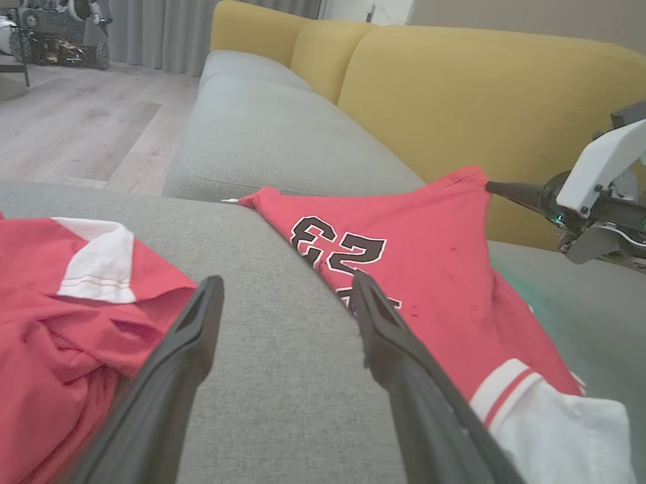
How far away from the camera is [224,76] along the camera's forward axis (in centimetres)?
130.2

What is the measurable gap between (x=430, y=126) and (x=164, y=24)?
124.10 inches

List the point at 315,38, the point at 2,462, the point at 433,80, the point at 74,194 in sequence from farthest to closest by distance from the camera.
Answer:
the point at 315,38 > the point at 433,80 > the point at 74,194 > the point at 2,462

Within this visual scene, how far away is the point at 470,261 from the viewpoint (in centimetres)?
28.4

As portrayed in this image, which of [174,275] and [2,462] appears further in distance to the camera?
[174,275]

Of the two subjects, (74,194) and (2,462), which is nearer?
(2,462)

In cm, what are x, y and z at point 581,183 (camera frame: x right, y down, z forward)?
(19.0, -4.3, 26.0)

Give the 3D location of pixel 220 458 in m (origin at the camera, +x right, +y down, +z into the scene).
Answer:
(-0.050, 0.106, 0.150)

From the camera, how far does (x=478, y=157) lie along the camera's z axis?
0.709m

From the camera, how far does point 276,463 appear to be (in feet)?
0.514

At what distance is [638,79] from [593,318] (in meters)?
0.448

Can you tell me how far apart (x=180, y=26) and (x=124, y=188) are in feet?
8.855

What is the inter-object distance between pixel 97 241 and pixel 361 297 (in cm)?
20.7

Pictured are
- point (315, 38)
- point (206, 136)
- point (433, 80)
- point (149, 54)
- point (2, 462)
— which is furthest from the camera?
point (149, 54)

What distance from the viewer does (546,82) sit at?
60.5cm

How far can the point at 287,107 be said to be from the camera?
955 mm

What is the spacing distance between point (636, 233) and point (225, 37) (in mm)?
2791

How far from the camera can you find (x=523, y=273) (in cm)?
41.5

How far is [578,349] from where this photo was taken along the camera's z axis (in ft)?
1.002

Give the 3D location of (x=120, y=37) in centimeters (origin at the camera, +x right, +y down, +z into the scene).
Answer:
(-183.9, -188.5, 282.7)

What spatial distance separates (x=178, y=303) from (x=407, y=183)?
0.588 m

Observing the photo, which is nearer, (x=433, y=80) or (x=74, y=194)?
(x=74, y=194)

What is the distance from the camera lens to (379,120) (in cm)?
112.7
